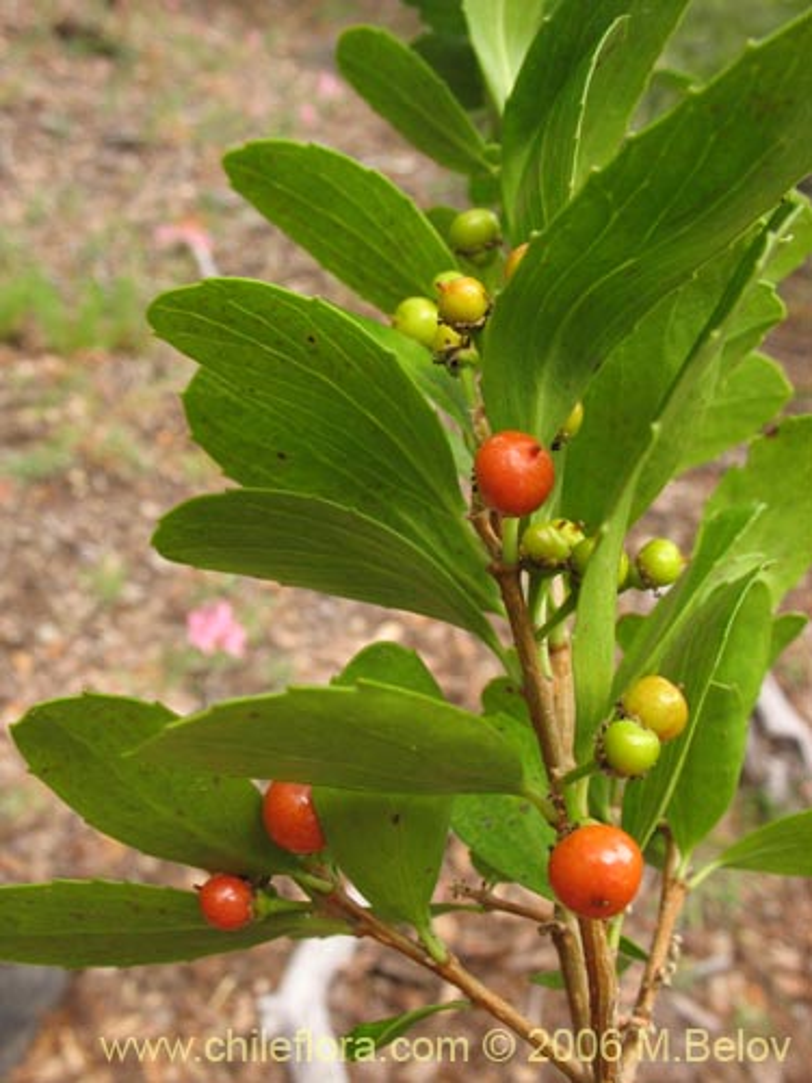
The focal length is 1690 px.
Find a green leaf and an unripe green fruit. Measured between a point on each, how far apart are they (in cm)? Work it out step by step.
Green leaf: at (347, 744), depth: about 13.8 cm
Unripe green fruit: at (657, 707), depth: about 15.4 cm
Difference in the image plane: about 2.8 cm
Depth difference = 15.4 - 13.8 = 1.6 cm
Straight-line distance = sqrt(difference in the image plane^2 + depth difference^2) = sqrt(2.8^2 + 1.6^2) = 3.2 cm
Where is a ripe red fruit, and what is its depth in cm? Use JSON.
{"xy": [596, 871], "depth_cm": 15.0}
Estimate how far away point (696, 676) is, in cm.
16.1
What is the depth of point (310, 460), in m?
0.156
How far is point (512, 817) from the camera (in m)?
0.186
